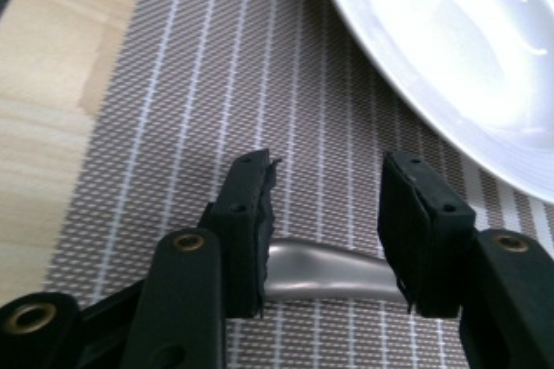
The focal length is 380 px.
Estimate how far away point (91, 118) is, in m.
0.112
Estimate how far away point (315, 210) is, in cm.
13.3
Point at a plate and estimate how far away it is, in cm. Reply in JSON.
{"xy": [484, 51], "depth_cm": 22.2}
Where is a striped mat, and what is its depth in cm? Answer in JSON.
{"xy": [187, 112], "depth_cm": 12.7}
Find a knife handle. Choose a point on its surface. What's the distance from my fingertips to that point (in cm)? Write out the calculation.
Where the fingertips would meet: pixel (329, 186), depth ≈ 11.2 cm
Knife handle: pixel (322, 273), depth ≈ 9.9 cm
Ahead = object depth - fingertip depth = 9.9 - 11.2 = -1.3 cm
Right of the fingertips ≈ -0.3 cm
Down from the fingertips ≈ 2.2 cm
Straight-line distance = √(ahead² + right² + down²) = √((-1.3)² + (-0.3)² + 2.2²) = 2.6 cm
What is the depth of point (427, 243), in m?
0.073
